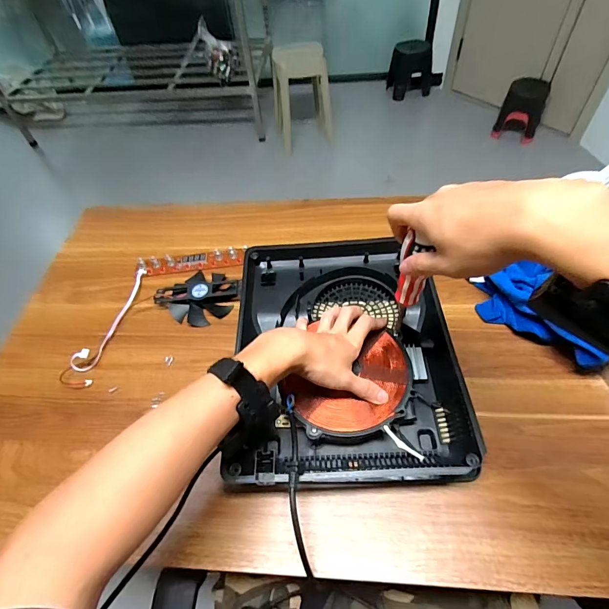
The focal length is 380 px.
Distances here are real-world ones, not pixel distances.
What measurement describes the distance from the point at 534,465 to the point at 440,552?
14.8 centimetres

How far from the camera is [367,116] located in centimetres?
256.9

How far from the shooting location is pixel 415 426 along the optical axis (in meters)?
0.444

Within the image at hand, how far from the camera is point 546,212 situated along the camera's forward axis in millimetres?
225

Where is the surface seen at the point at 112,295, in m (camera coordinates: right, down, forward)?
(-0.340, -0.015, 0.668)

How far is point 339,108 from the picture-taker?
2.590 meters

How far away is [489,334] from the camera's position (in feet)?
1.734

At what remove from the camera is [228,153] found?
8.455 ft

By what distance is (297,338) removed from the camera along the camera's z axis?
37.8 centimetres

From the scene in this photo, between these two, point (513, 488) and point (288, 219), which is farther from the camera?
point (288, 219)

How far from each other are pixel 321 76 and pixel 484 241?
215.1 centimetres

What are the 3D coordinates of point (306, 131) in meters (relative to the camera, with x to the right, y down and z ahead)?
(0.010, -1.022, 2.228)

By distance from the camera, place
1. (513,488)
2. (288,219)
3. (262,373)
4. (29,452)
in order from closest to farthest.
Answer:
(262,373) → (513,488) → (29,452) → (288,219)

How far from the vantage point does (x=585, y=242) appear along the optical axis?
0.213 metres

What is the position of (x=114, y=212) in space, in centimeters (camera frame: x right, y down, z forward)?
(-36.4, -17.5, 72.0)

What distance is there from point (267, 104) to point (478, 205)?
2742 mm

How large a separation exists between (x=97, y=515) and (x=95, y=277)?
53.2cm

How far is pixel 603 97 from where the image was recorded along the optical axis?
6.589ft

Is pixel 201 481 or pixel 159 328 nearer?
pixel 201 481

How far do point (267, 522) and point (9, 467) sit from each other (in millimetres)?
341

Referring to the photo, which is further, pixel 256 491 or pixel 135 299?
pixel 135 299

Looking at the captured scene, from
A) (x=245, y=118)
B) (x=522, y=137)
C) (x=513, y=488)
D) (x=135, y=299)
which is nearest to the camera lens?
(x=513, y=488)

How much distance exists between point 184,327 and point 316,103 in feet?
6.675
